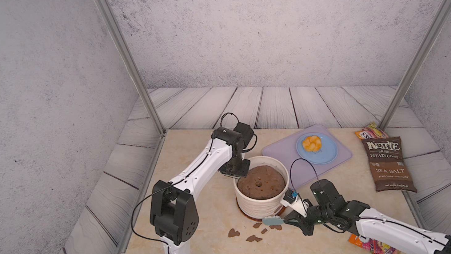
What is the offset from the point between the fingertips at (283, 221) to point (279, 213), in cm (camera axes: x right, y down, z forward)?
-0.7, 0.5, 10.4
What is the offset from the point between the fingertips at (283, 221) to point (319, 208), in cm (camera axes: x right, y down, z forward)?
10.0, -6.5, -8.3
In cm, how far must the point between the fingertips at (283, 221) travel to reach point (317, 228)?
17.8
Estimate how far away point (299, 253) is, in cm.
83.5
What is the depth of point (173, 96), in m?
1.119
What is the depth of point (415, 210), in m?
0.987
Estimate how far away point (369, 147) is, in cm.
110.4
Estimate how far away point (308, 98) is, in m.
1.121
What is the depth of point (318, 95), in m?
1.114
